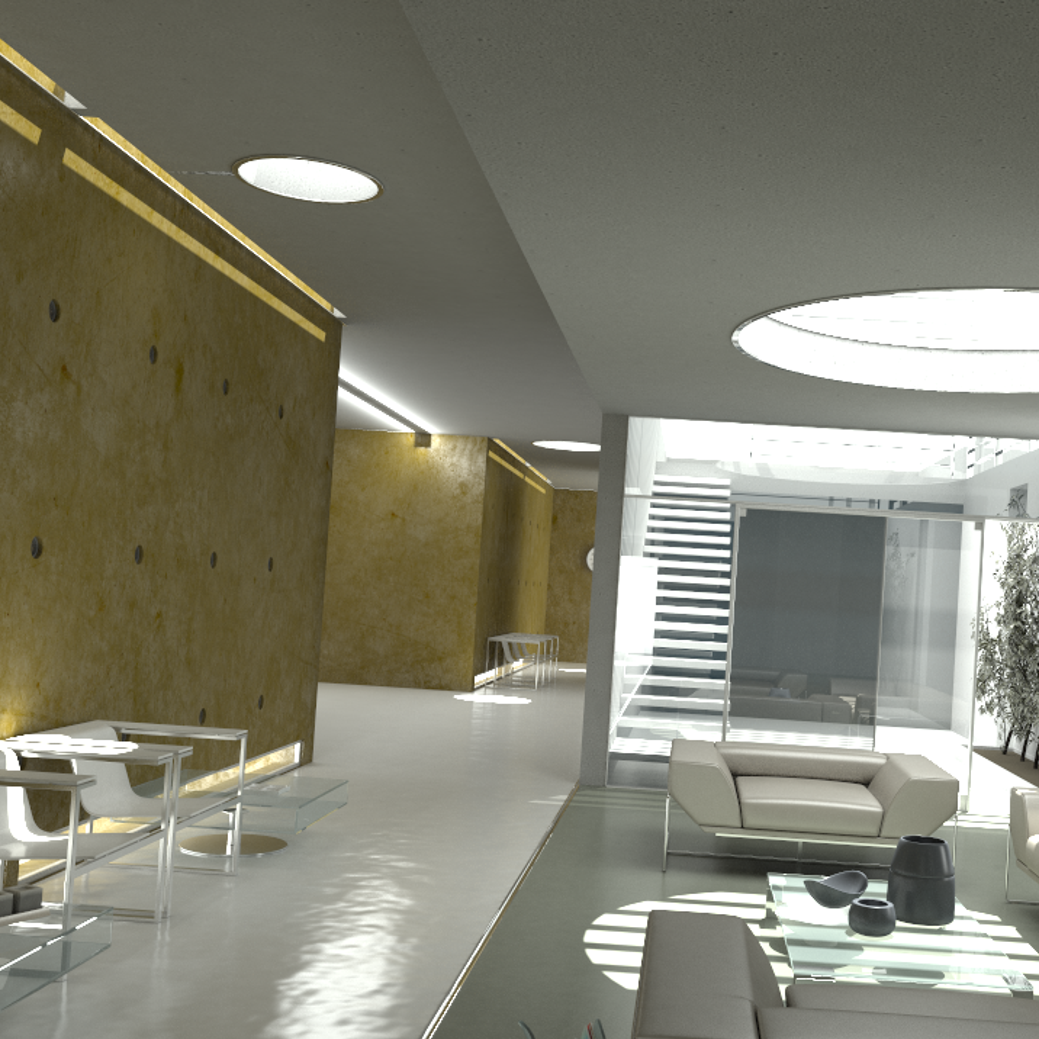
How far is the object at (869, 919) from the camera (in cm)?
480.6
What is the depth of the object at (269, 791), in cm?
643.1
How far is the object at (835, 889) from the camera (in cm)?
519.3
